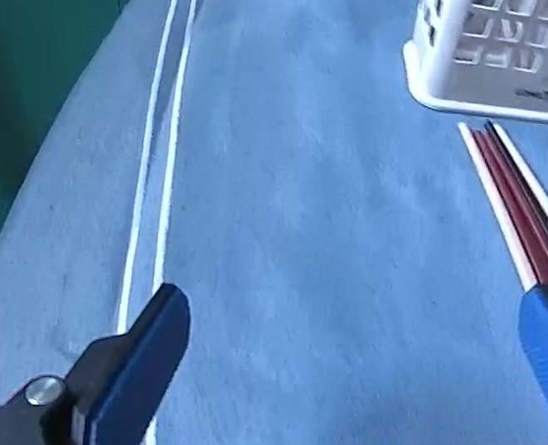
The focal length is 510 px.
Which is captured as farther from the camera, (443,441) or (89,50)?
(89,50)

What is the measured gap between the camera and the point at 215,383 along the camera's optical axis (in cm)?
17.5

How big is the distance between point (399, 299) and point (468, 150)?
9.7 centimetres

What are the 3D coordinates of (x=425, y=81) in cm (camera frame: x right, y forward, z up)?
(8.1, 25.9, 7.6)

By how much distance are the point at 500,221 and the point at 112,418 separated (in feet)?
0.644

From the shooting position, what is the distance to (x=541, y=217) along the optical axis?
220mm

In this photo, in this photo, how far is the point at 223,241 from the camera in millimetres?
211

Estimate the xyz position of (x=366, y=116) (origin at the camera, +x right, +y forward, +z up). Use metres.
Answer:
(0.048, 0.258, 0.055)

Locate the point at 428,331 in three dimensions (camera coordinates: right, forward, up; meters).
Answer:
(0.058, 0.189, -0.044)

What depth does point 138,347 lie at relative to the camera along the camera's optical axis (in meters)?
0.091

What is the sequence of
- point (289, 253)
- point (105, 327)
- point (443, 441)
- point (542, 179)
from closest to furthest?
point (443, 441)
point (105, 327)
point (289, 253)
point (542, 179)

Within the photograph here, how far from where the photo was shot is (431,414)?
16.9cm

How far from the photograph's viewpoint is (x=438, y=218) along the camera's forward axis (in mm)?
222

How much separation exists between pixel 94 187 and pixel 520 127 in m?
0.226

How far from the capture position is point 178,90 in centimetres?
26.3

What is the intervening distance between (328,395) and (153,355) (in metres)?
0.096

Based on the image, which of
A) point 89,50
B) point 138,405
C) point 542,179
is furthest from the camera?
point 89,50

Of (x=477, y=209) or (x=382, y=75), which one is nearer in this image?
(x=477, y=209)

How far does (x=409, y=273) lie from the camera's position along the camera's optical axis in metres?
0.205

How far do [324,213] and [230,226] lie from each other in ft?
0.135

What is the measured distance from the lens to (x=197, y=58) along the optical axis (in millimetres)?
280

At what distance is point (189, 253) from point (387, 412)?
9.9 cm

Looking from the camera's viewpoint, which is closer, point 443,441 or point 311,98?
point 443,441
